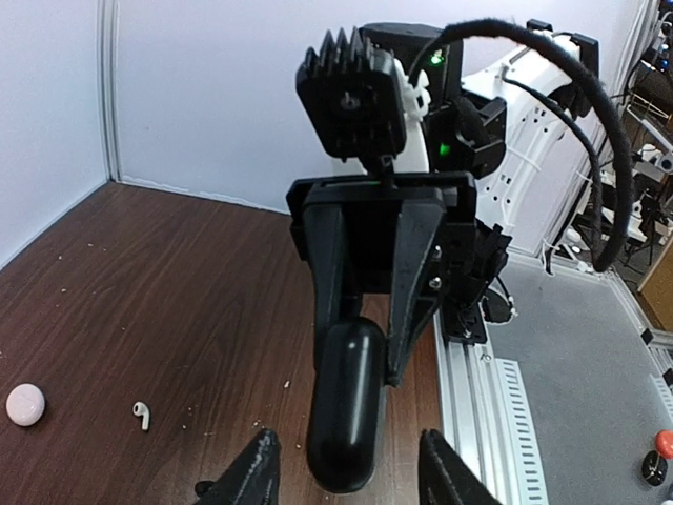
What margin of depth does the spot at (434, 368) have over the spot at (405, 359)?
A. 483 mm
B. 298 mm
B
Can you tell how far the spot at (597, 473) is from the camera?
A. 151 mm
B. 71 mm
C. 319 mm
C
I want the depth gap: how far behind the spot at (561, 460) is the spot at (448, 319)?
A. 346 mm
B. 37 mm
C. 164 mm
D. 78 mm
C
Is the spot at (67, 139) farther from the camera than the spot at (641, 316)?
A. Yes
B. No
B
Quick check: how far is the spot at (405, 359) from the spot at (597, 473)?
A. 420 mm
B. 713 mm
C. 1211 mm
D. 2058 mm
A
